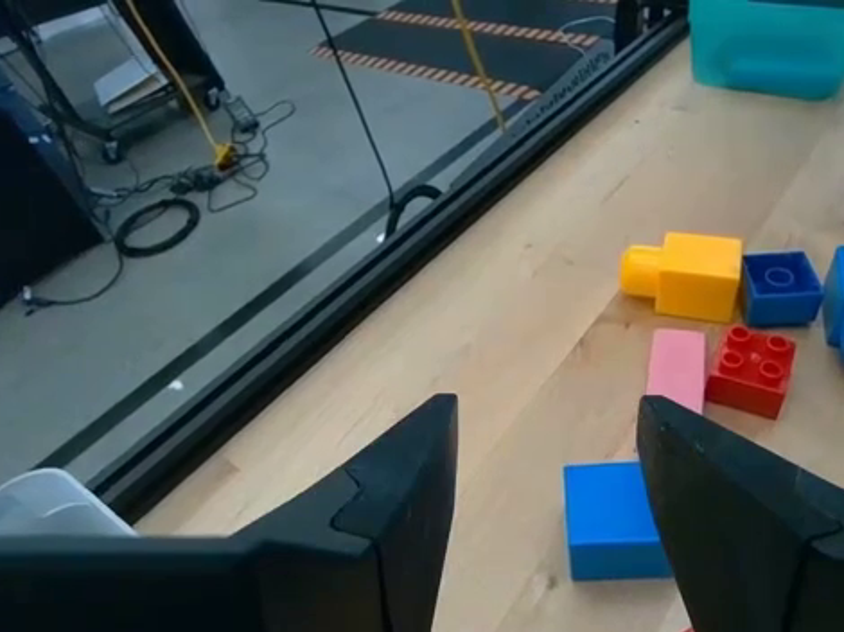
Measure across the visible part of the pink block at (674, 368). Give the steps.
Actual size: about 2.4 cm
Opposite edges: (649, 365), (704, 372)
Apparent size = sqrt((704 - 649)^2 + (372 - 365)^2) = 55 px
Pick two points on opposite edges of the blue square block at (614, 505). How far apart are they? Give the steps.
Actual size: about 4.1 cm
Opposite edges: (612, 464), (620, 579)
Apparent size = sqrt((620 - 612)^2 + (579 - 464)^2) = 115 px
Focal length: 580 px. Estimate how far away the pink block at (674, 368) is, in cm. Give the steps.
Depth = focal length * actual size / apparent size = 580 * 2.4 / 55 = 25.3 cm
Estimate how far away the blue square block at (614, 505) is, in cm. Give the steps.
Depth = focal length * actual size / apparent size = 580 * 4.1 / 115 = 20.7 cm
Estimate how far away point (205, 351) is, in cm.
155.5
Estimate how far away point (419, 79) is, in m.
2.608
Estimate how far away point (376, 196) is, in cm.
198.5
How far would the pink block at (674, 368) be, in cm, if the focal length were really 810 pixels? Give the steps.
Depth = focal length * actual size / apparent size = 810 * 2.4 / 55 = 35.3 cm
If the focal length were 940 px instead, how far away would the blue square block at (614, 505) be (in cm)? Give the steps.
Depth = focal length * actual size / apparent size = 940 * 4.1 / 115 = 33.5 cm
